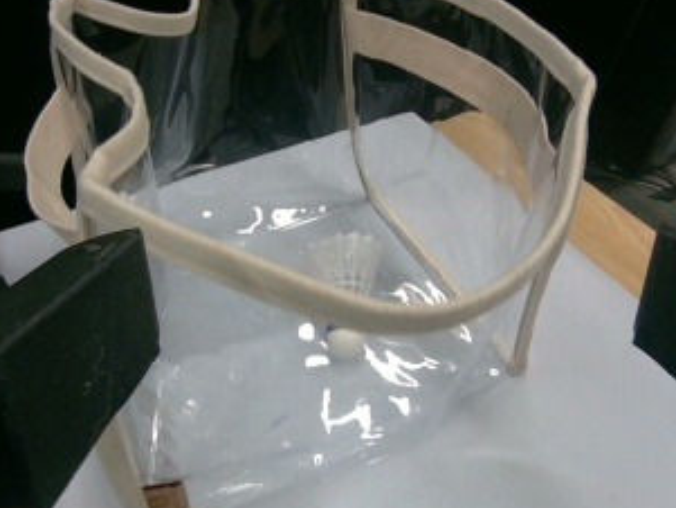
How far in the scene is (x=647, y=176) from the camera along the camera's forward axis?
1498 millimetres

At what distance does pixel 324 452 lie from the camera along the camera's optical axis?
287 mm

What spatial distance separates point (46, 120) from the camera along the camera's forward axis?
0.231 meters

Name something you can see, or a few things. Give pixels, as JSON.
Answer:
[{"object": "white feathered shuttlecock", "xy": [342, 279]}]

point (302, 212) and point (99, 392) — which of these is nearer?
point (99, 392)

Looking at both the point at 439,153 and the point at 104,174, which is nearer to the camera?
the point at 104,174

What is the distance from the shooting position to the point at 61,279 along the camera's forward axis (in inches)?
2.71

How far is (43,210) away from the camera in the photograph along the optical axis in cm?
19.5

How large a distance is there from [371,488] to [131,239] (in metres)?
0.240

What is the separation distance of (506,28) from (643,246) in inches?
11.46

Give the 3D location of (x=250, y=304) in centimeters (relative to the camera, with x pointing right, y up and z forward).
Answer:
(-6.4, -3.7, 36.3)

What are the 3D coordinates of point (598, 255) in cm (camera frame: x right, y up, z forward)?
(22.6, -0.1, 41.1)

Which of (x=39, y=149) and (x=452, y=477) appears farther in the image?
(x=452, y=477)

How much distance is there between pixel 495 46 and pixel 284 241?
0.221 m

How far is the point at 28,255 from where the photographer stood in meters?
0.399

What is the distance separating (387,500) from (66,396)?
243 millimetres

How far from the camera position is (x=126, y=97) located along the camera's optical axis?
0.642 ft

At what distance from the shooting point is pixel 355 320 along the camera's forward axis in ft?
0.354
